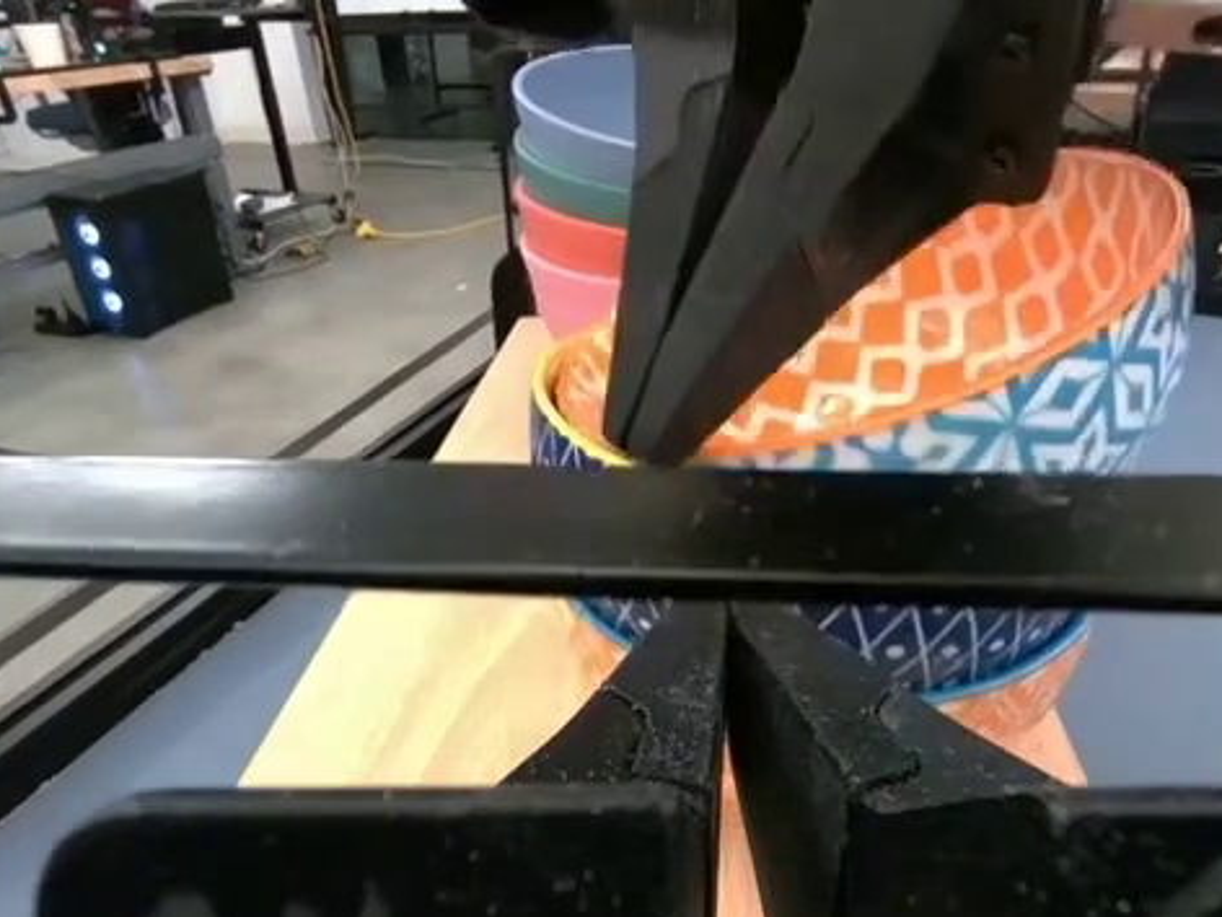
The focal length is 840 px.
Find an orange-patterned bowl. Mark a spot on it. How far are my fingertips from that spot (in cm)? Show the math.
Where the fingertips would meet: at (716, 621), depth ~ 11.0 cm
Orange-patterned bowl: at (990, 286), depth ~ 18.0 cm
Forward = object depth - fingertip depth = 18.0 - 11.0 = 7.0 cm
Right of the fingertips ~ 6.6 cm
Down from the fingertips ~ -6.0 cm
Total distance = sqrt(forward**2 + right**2 + down**2) = sqrt(7.0**2 + 6.6**2 + (-6.0)**2) = 11.3 cm
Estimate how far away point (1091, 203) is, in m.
0.164
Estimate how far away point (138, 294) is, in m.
2.483
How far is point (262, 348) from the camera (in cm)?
248.9
